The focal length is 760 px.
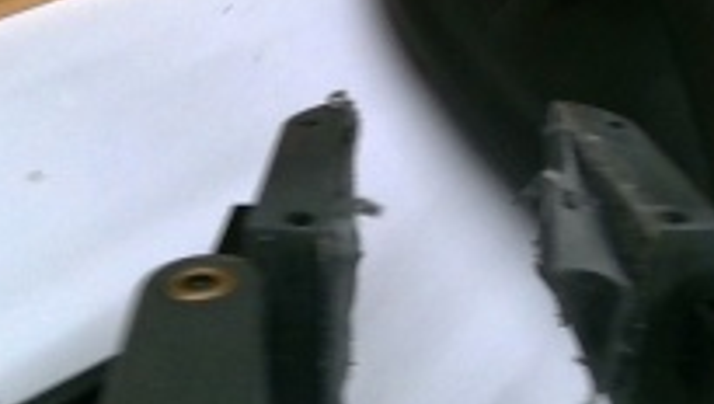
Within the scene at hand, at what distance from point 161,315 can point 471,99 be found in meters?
0.147

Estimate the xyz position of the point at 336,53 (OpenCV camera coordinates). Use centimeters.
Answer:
(-0.6, -4.3, 21.6)

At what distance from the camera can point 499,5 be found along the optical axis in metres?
0.218

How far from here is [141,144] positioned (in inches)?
7.45

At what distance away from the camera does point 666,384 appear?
0.080m

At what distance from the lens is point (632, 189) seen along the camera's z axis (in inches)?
3.26

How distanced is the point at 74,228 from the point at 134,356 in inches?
4.64

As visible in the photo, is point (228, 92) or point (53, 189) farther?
point (228, 92)

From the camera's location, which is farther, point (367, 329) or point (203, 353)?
point (367, 329)

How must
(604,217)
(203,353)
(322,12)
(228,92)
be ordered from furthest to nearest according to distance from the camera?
(322,12) → (228,92) → (604,217) → (203,353)

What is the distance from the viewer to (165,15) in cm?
21.5

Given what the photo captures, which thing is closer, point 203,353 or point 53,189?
point 203,353

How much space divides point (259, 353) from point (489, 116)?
14.5 centimetres

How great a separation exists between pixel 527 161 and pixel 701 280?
0.122 meters

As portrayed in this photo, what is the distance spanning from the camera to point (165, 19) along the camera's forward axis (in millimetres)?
214

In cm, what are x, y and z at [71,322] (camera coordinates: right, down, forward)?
(-5.9, 2.4, 16.2)

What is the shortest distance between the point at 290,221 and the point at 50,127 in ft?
0.426

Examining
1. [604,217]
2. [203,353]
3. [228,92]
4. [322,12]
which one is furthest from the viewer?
[322,12]

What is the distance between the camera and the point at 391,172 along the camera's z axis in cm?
19.5

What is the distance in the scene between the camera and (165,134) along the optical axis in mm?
192

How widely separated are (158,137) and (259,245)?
12.1 cm

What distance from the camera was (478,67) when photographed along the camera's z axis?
20.3cm

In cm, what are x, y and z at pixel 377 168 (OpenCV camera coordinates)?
(0.6, -0.9, 19.5)
